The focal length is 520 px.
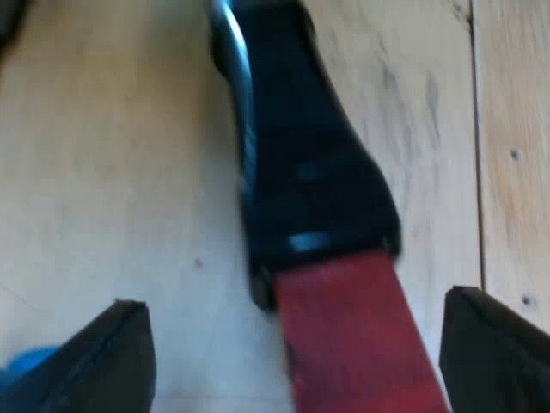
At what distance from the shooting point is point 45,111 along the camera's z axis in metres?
0.274

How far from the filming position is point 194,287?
0.761 ft

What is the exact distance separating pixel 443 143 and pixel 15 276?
0.686ft

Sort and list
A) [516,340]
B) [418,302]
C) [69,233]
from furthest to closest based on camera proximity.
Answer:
[69,233]
[418,302]
[516,340]

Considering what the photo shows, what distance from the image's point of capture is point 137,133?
0.265 m

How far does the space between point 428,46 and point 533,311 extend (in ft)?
0.464

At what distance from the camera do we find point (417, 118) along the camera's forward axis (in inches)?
10.09

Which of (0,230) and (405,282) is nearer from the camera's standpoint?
(405,282)

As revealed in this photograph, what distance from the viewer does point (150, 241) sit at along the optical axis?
242 millimetres

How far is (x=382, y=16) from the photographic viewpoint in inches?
11.07

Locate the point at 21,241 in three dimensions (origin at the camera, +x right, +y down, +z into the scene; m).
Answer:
(-0.122, 0.010, 0.247)

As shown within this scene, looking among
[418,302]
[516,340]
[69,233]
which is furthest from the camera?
[69,233]

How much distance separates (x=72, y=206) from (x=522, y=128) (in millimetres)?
218

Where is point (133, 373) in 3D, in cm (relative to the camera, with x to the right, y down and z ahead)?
(-3.1, 3.2, 10.9)

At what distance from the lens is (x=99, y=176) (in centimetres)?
25.7

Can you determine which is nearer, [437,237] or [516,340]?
[516,340]

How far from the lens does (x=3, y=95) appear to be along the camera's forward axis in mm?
280

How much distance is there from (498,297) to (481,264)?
0.050 ft

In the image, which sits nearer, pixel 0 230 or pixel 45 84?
pixel 0 230

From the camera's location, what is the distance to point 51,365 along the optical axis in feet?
0.292

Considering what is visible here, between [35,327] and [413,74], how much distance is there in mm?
215

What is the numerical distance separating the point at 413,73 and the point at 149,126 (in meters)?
0.137

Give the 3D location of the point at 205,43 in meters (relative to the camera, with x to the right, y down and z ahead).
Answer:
(-0.041, -0.095, 0.283)
